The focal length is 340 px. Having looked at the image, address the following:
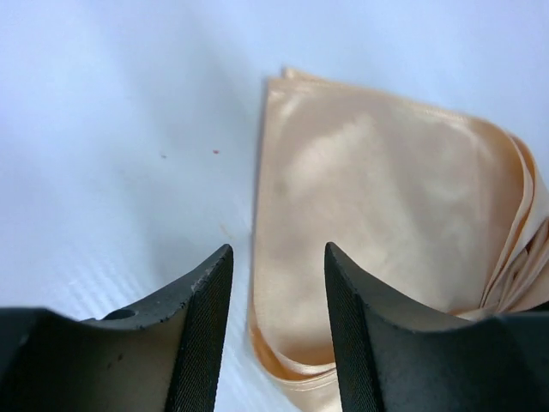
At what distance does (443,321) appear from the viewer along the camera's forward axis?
70 mm

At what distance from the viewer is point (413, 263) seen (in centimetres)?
23.8

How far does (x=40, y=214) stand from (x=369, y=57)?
8.63 inches

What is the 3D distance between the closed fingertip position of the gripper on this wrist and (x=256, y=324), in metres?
0.07

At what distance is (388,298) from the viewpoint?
0.291ft

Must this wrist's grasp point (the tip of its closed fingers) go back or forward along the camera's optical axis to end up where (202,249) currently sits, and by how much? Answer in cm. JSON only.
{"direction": "forward", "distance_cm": 3.8}

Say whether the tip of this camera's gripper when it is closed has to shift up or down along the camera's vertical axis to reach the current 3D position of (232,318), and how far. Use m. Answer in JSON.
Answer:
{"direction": "down", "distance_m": 0.044}

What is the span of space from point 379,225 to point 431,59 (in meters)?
0.13

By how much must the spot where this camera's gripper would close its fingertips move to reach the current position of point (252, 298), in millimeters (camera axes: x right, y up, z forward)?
(-14, -34, 44)

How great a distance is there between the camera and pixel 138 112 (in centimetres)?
17.9

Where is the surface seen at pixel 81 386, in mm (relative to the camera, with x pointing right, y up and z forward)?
(-26, -23, 43)

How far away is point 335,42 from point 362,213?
11.5cm

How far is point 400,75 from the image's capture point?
0.788ft

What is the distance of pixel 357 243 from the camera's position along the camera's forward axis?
22.2cm

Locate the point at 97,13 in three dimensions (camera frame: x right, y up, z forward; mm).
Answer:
(-95, 101, 174)

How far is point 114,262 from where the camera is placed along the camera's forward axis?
0.17 meters

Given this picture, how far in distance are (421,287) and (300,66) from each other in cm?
17.4

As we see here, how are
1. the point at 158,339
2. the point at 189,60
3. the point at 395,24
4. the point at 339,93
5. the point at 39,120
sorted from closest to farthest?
the point at 158,339 < the point at 39,120 < the point at 189,60 < the point at 339,93 < the point at 395,24

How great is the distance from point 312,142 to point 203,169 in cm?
7.1

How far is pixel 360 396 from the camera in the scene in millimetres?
84

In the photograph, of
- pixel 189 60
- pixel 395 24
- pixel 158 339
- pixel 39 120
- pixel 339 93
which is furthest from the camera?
pixel 395 24

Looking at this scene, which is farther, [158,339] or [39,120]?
[39,120]

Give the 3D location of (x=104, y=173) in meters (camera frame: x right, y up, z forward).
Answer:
(-0.090, 0.017, 0.172)

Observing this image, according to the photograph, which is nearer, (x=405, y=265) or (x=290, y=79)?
(x=290, y=79)

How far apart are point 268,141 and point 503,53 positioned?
0.23 metres

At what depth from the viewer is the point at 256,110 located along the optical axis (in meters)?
0.20

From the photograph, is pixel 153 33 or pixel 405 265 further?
pixel 405 265
